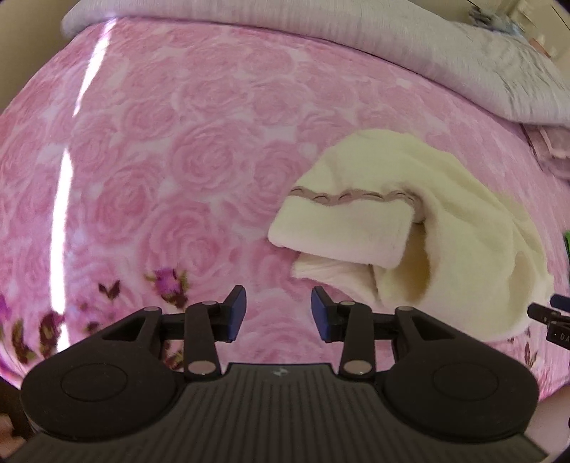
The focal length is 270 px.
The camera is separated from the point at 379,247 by 240mm.
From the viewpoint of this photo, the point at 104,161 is 309mm away.
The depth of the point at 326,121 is 417mm.
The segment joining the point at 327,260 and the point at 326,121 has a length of 251mm.
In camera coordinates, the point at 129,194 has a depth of 299mm.
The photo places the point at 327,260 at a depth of 300mm.
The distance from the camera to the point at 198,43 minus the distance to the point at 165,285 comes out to 192mm.
